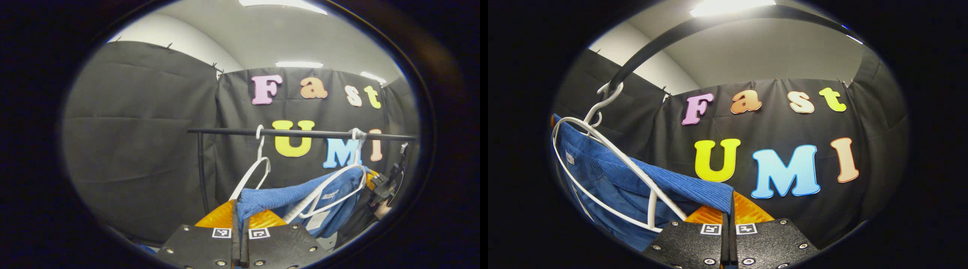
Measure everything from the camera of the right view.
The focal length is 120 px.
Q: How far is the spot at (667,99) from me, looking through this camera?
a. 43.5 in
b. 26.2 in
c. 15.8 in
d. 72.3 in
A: a
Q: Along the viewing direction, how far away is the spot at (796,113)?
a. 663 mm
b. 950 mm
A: a
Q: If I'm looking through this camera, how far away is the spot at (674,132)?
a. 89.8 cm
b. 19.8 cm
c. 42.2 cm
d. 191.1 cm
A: a
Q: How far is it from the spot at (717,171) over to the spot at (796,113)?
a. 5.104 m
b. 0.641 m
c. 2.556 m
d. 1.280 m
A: b
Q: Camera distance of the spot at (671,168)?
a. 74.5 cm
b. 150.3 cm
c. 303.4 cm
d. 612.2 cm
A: a
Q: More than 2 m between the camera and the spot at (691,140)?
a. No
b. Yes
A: a
